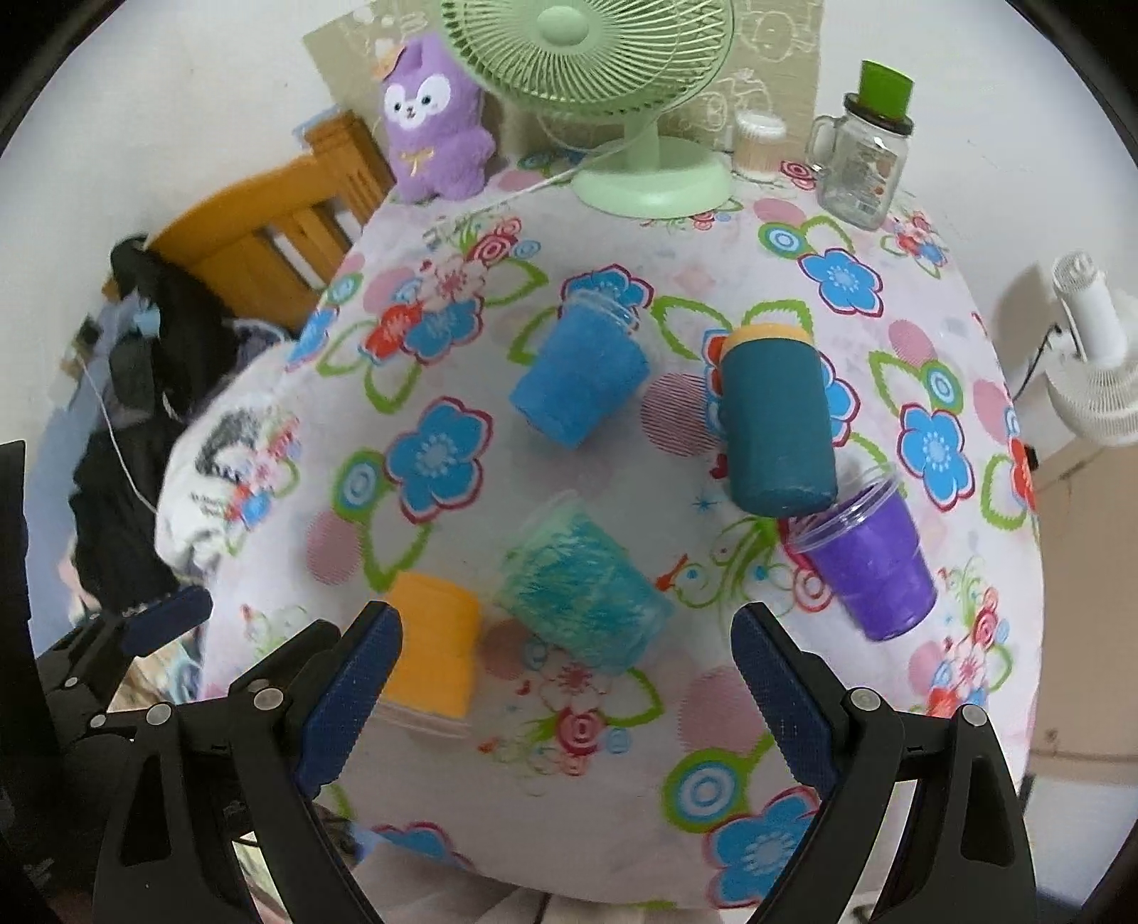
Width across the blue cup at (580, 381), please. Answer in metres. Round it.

0.08 metres.

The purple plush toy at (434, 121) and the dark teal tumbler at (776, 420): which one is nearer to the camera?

The dark teal tumbler.

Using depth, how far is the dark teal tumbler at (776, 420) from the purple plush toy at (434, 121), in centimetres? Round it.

45 centimetres.

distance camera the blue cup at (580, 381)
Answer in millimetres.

241 millimetres.

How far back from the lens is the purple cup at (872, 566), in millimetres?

173 millimetres.

